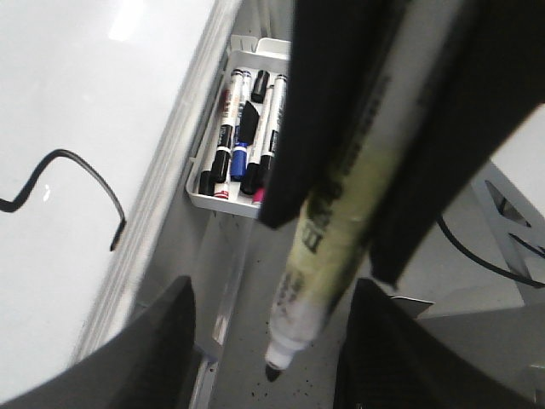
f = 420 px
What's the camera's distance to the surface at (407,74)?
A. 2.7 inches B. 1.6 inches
A.
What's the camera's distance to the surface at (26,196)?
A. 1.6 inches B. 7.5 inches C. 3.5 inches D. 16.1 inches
B.
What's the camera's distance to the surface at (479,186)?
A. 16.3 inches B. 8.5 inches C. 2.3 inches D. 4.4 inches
A.
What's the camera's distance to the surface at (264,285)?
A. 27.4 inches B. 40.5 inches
B.
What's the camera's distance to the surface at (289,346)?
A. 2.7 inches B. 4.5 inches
B.
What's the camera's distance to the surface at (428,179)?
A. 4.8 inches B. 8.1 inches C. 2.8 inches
C.
